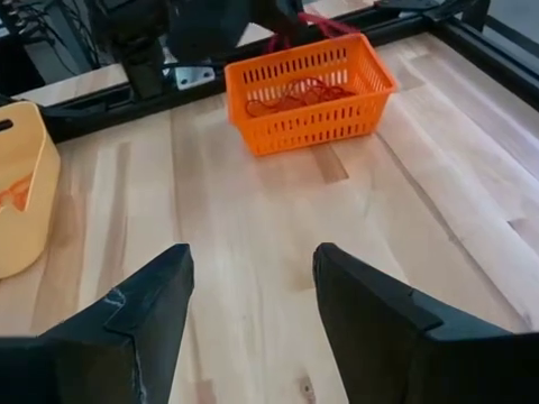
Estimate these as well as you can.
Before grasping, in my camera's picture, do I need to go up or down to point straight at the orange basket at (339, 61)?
The gripper should go up.
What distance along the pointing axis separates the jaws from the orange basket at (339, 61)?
Looks like 340 millimeters.
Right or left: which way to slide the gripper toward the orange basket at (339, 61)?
Confirmed: right.
